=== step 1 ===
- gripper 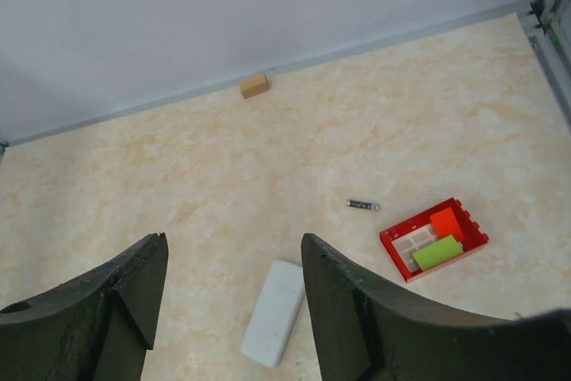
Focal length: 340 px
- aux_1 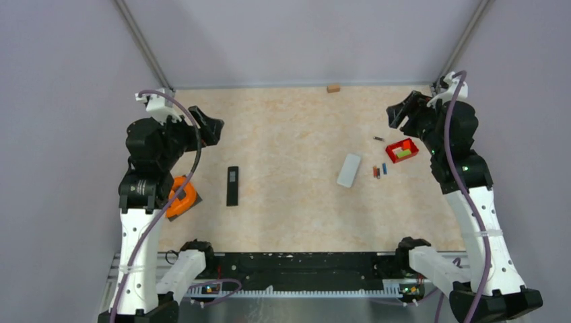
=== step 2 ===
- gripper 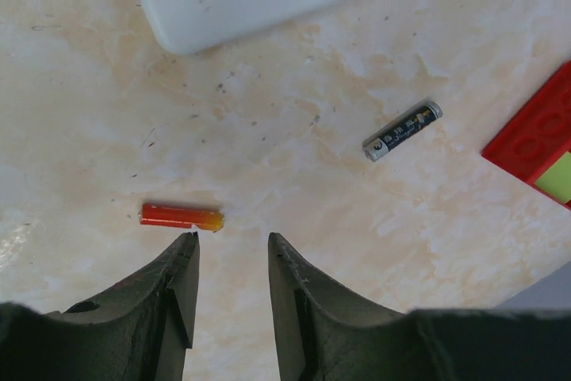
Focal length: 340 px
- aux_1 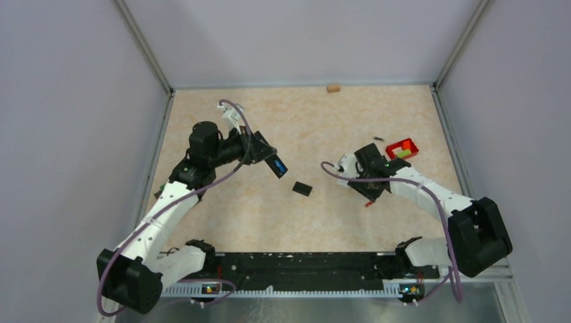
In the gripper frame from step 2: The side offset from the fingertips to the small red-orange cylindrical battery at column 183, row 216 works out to 3 centimeters to the left.
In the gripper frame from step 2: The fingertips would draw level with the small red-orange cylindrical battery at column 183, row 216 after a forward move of 3 centimeters.
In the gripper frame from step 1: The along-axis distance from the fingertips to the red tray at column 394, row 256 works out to 13 centimeters.
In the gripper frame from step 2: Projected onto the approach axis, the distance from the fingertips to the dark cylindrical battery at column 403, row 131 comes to 6 centimeters.
